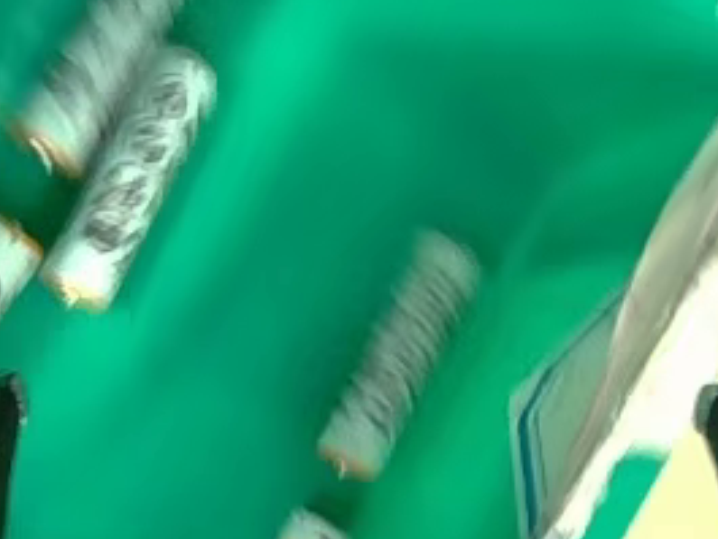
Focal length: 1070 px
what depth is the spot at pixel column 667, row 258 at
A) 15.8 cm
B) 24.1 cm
A
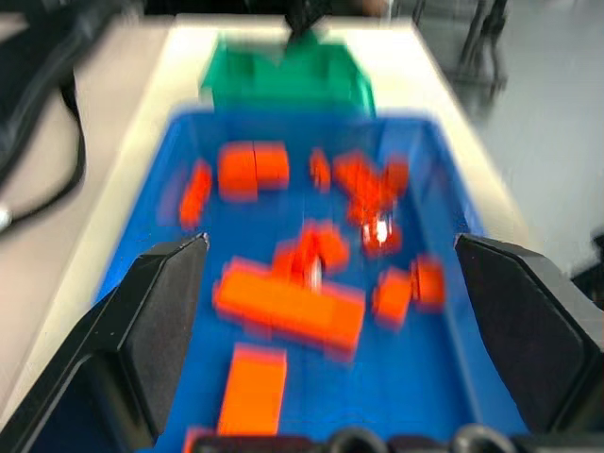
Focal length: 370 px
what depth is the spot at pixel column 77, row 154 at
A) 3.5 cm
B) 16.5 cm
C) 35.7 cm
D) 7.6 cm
C
